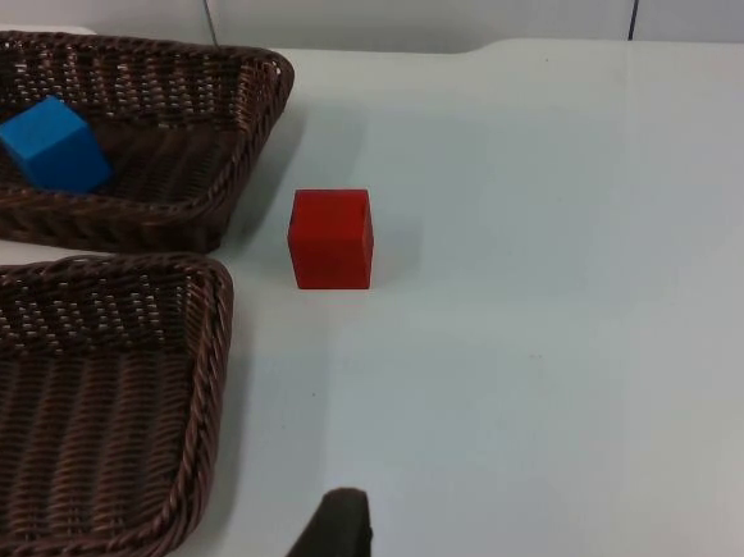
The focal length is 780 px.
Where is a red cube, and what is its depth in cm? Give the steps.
Pixel: (329, 231)
Endpoints: (331, 190), (331, 288)
Apparent size = 288 − 190 = 98 px
True size ≈ 6.6 cm
Depth = focal length × true size / apparent size = 780 × 6.6 / 98 = 52.5 cm
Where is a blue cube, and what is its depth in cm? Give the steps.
Pixel: (48, 140)
Endpoints: (23, 171), (90, 130)
Apparent size = √((90 − 23)² + (171 − 130)²) = 79 px
True size ≈ 5.3 cm
Depth = focal length × true size / apparent size = 780 × 5.3 / 79 = 52.3 cm
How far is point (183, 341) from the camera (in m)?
0.487
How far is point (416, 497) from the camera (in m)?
0.428
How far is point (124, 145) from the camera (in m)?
0.624
